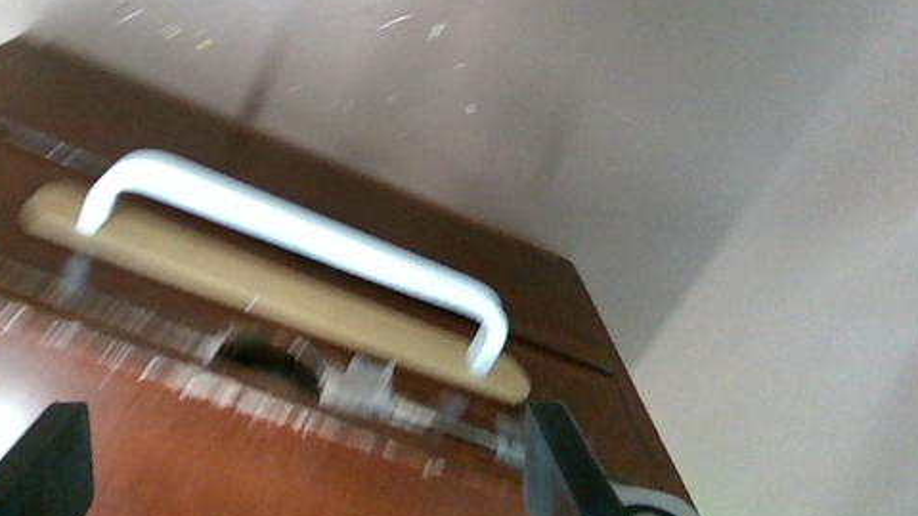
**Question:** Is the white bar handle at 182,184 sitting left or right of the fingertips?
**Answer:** left

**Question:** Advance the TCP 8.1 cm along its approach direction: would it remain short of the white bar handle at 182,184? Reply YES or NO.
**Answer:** YES

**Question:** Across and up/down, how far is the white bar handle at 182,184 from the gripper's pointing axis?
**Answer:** 5.0 cm left, then 4.2 cm up

